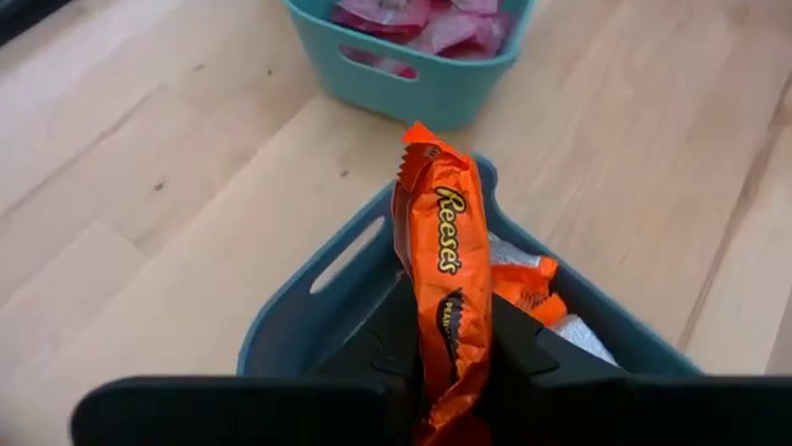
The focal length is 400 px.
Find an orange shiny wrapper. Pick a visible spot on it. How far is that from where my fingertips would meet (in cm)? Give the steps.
Where the fingertips would meet: pixel (436, 297), depth ≈ 11.0 cm
Orange shiny wrapper: pixel (441, 243), depth ≈ 8.2 cm
Ahead = object depth - fingertip depth = 8.2 - 11.0 = -2.8 cm
Right of the fingertips ≈ -0.2 cm
Down from the fingertips ≈ -1.6 cm
Straight-line distance = √(ahead² + right² + down²) = √((-2.8)² + (-0.2)² + (-1.6)²) = 3.2 cm
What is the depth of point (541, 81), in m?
0.30
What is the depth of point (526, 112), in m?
0.29
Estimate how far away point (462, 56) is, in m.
0.28
